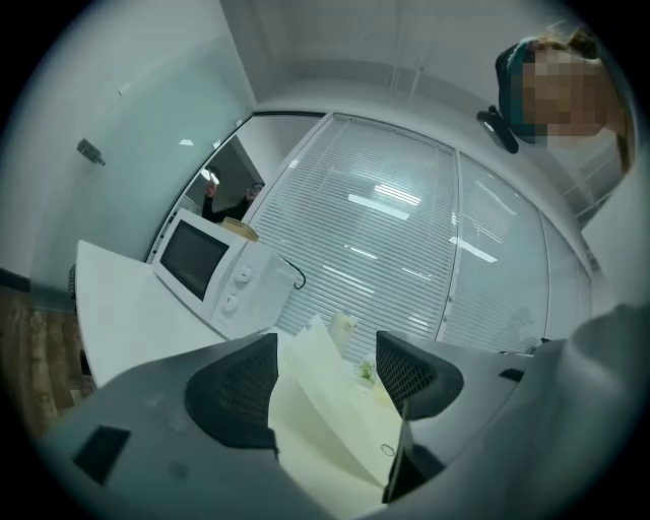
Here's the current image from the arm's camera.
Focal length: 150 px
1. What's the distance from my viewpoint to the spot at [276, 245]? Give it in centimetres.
72.4
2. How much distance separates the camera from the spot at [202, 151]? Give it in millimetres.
918
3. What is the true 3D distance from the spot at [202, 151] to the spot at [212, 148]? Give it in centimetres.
10.2
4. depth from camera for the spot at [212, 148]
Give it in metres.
0.984
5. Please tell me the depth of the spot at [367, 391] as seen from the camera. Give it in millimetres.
348
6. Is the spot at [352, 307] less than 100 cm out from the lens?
Yes.
